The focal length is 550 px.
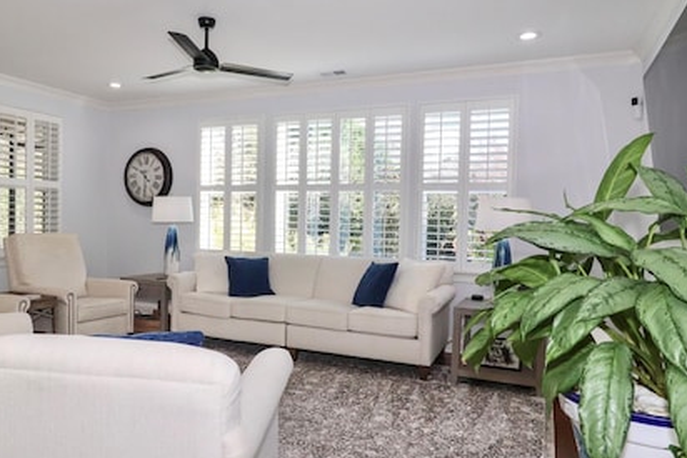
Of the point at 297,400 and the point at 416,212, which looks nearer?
the point at 297,400

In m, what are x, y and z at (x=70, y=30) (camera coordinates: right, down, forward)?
(-2.04, -1.49, 3.93)

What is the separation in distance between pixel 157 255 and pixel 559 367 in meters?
5.76

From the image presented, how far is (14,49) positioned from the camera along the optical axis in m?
4.32

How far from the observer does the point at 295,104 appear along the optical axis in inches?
227

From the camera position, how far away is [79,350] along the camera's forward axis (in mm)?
1351

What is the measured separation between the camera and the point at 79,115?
20.2ft

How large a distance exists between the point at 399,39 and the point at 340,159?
1564 mm

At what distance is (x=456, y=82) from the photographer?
5.23 metres

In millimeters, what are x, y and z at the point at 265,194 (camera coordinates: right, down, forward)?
(-851, -377, 5881)

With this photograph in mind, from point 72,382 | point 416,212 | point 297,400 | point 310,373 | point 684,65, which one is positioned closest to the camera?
point 72,382

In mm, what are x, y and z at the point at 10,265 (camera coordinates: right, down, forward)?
(-2982, 327, 4600)

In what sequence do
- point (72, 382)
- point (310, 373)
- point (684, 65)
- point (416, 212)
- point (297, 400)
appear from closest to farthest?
point (72, 382), point (684, 65), point (297, 400), point (310, 373), point (416, 212)

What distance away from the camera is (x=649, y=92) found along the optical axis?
127 inches

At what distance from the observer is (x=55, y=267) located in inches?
192

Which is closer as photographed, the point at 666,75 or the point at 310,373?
the point at 666,75

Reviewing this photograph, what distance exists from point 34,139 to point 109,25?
2.38 meters

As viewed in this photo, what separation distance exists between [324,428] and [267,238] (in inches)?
118

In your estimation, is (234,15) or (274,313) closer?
(234,15)

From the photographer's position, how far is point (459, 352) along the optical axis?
4.23 metres

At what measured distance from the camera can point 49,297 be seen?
4321 millimetres

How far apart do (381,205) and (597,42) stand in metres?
2.20

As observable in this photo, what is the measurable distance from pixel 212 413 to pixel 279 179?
15.2ft
